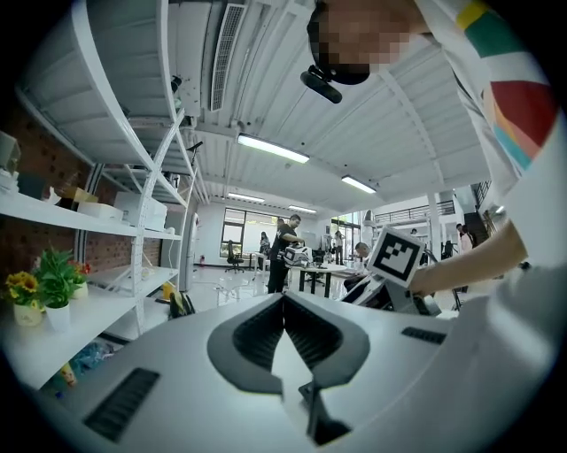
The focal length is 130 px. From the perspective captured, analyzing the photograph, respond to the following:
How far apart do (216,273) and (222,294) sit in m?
1.70

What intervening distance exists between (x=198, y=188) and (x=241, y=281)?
9.694ft

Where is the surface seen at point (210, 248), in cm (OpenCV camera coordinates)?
(-268.9, 78.8, 454.7)

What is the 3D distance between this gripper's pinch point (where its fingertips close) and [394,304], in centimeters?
15.9

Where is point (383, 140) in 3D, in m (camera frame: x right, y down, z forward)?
(1.802, -1.571, 1.824)

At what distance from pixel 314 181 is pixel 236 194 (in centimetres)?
260.9

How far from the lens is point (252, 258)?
16.363 ft

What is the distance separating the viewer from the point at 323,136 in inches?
80.48

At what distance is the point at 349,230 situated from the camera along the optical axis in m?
4.88

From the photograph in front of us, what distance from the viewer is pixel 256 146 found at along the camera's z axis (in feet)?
6.13

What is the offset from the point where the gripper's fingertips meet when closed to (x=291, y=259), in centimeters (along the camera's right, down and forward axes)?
(10.5, 42.5, 179.8)

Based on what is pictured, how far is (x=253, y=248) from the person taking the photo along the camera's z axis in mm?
4818

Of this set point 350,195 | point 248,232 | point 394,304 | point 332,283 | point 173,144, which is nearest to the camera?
point 394,304

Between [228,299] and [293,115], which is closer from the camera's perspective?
[293,115]

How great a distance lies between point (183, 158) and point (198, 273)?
3423 millimetres

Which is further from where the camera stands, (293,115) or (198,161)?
(198,161)

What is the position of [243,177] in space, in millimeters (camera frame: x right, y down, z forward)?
(-1141, -1416, 3590)

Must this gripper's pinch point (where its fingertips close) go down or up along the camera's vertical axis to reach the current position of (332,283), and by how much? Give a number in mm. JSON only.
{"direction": "down", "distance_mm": 1619}

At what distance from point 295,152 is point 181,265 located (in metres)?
2.83

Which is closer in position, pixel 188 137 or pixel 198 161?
pixel 188 137

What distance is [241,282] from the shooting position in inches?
128.38

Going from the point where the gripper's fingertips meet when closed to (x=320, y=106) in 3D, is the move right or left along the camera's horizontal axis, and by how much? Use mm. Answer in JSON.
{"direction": "right", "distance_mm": 515}

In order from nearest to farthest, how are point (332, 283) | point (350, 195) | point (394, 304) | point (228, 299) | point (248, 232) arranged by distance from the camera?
point (394, 304) < point (228, 299) < point (332, 283) < point (350, 195) < point (248, 232)

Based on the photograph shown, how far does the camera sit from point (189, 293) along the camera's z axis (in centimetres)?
201.4

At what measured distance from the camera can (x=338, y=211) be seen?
480.5cm

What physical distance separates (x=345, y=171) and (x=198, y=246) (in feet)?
17.47

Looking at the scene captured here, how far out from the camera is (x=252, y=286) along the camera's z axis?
3.08m
